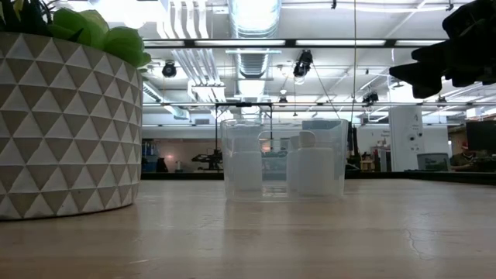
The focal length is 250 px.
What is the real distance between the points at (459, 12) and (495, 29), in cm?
5.1
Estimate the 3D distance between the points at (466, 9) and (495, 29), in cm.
4.6
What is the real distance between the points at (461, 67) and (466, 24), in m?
0.092
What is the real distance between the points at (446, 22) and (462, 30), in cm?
3.1
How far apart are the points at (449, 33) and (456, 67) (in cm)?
10.7
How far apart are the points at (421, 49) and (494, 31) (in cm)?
10.4
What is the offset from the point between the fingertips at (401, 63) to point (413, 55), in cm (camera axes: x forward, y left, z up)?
-2.9, 0.1, 0.1
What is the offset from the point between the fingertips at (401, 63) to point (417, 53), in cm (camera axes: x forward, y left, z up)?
-3.1, -0.3, 0.3
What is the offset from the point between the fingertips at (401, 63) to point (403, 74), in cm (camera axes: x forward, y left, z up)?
2.6, -1.9, -0.9
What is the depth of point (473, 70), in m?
0.320
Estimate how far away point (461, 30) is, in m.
0.372
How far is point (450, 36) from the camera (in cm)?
39.2
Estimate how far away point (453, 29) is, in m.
0.383
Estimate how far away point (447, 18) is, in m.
0.384
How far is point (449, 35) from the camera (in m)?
0.392
